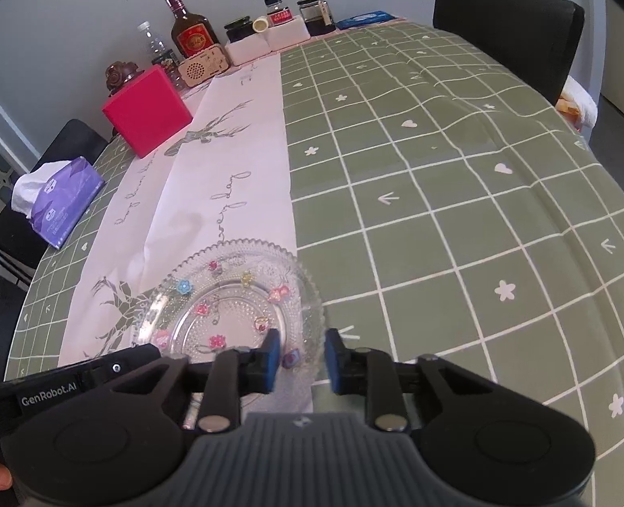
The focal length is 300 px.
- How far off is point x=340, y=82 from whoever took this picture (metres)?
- Roughly 0.368 metres from the viewpoint.
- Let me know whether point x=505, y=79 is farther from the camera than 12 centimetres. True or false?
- true
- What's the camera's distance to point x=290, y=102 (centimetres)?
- About 37.2 centimetres from the camera.
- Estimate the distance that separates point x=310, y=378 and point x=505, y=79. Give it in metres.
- 0.390 metres or so.
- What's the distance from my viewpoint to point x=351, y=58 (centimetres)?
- Depth: 41.8 centimetres.
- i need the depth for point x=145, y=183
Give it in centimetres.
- Close to 37.7 centimetres.
